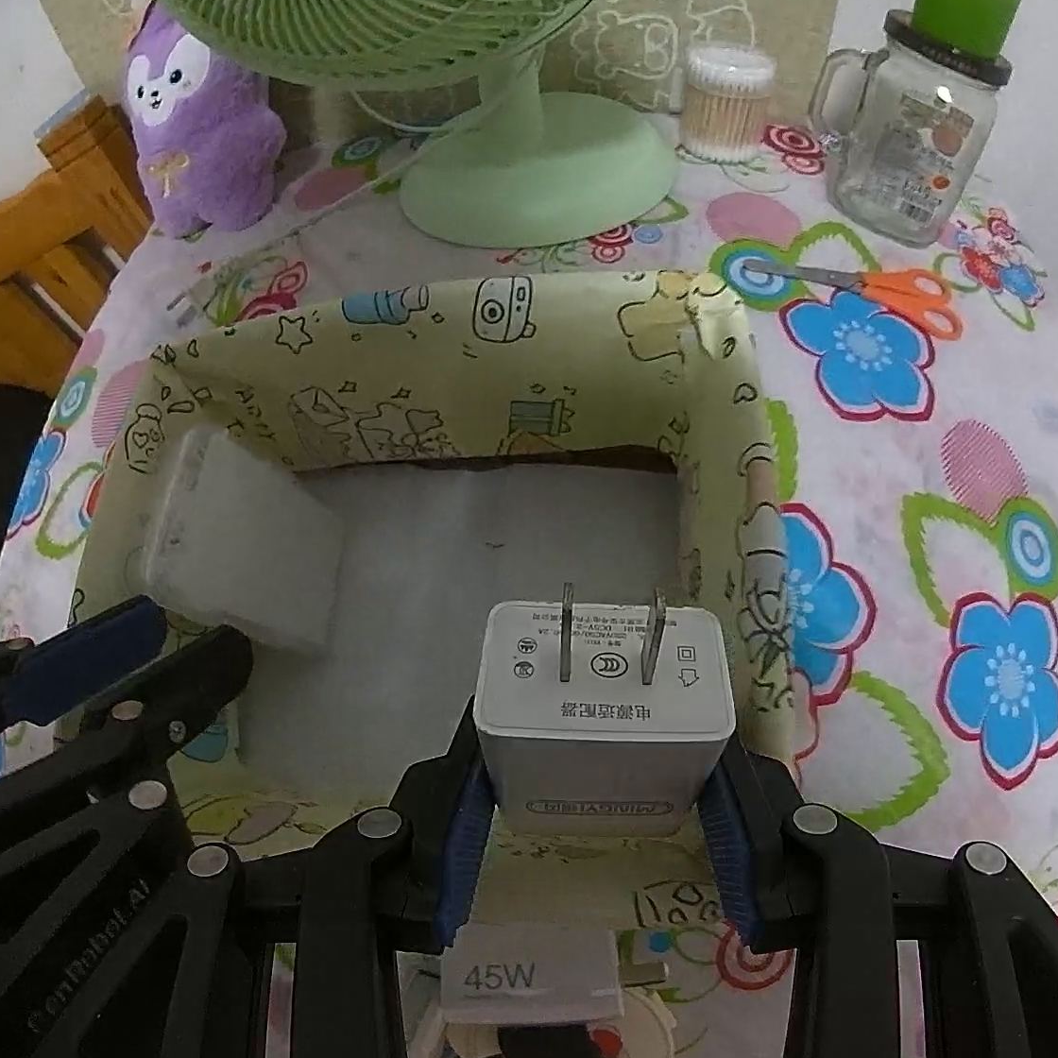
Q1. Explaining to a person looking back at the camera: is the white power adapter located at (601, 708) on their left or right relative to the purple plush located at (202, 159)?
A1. left

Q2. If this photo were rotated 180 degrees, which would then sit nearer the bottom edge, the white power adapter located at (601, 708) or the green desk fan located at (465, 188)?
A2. the green desk fan

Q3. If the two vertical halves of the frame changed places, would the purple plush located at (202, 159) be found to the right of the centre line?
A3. yes

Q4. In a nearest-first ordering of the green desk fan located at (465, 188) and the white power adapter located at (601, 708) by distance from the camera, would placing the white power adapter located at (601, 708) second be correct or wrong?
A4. wrong

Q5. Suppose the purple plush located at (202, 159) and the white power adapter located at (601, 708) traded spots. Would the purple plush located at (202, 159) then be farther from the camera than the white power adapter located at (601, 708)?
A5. no

